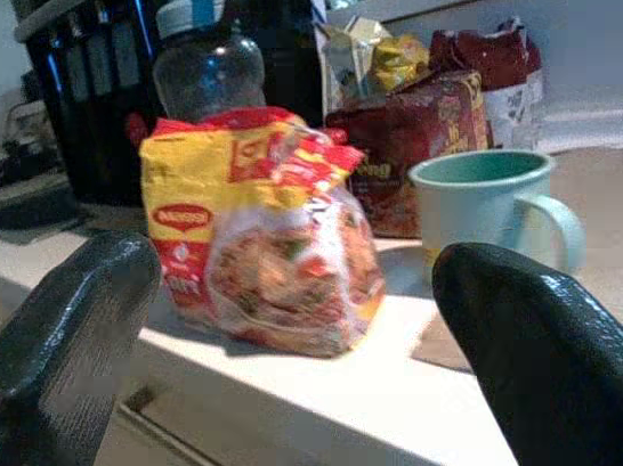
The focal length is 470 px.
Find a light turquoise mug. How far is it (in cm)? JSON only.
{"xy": [477, 195], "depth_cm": 26.6}
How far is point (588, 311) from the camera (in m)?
0.07
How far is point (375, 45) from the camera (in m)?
0.54
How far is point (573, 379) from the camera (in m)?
0.06
